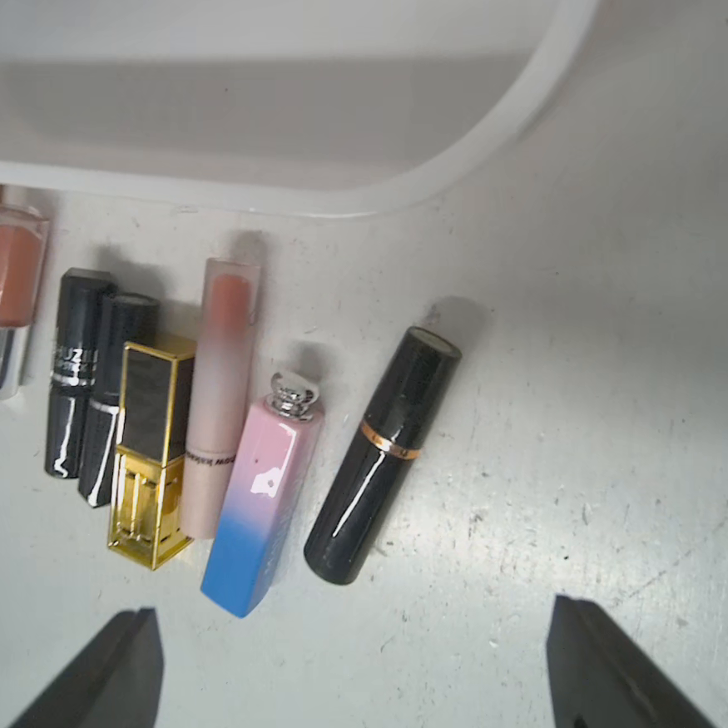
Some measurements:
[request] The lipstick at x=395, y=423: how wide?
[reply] 1.8 cm
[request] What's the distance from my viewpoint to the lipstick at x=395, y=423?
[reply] 16.2 cm
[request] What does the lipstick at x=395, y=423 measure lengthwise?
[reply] 8.1 cm
